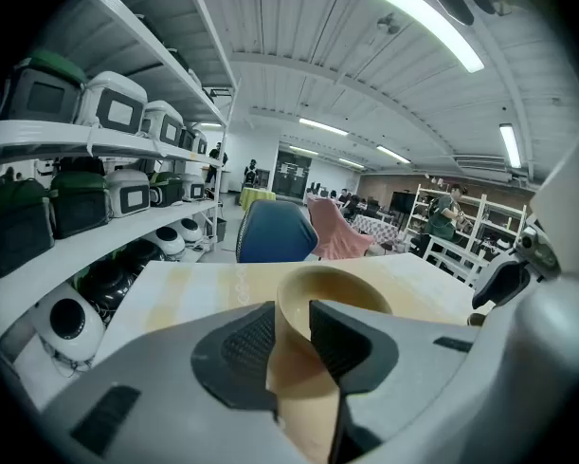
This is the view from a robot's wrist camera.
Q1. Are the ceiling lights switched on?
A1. Yes, they're on.

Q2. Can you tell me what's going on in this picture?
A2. A gripper with dark finger pads is at a rounded tan object over a table, in a large workshop-like room with shelves of equipment, chairs and a few people.

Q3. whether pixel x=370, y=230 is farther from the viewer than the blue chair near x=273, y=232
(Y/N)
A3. Y

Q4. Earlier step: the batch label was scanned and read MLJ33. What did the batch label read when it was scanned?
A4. The batch label read MLJ33.

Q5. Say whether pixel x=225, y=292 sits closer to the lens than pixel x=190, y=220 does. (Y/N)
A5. Y

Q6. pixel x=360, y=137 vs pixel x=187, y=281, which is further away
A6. Pixel x=360, y=137, by depth.

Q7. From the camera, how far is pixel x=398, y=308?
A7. 182 mm, roughly.

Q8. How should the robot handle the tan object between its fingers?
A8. Grip it gently but steadily by its side, and keep it level in case it's holding something.

